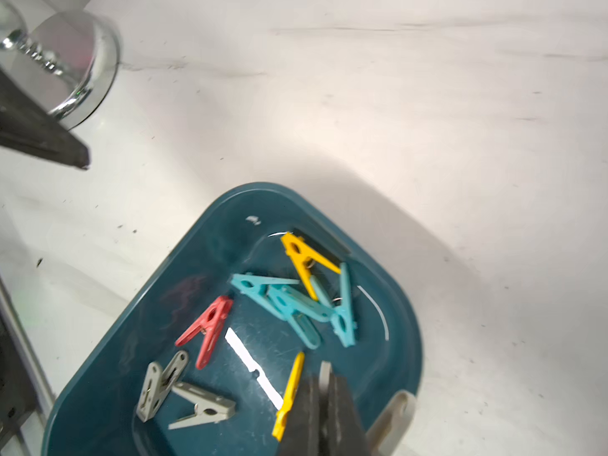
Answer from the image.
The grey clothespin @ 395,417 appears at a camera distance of 8.5 centimeters.
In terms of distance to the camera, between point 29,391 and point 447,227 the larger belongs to point 29,391.
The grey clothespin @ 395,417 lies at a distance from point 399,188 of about 16.8 centimeters.
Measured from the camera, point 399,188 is 22.1 centimeters away.
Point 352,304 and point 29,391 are 32.0 centimeters apart.
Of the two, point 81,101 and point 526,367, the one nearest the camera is point 526,367.
